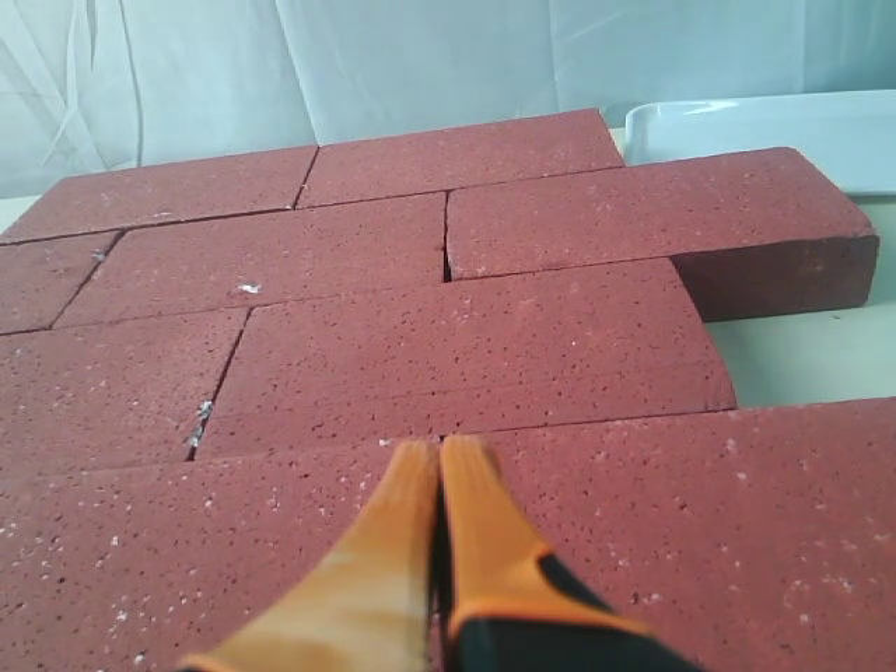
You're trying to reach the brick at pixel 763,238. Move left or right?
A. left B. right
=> B
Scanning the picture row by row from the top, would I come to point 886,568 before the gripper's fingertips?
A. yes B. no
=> B
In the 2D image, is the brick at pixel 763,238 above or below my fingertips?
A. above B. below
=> A
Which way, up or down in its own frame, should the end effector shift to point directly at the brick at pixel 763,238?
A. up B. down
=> B
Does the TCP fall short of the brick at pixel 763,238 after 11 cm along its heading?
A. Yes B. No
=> A
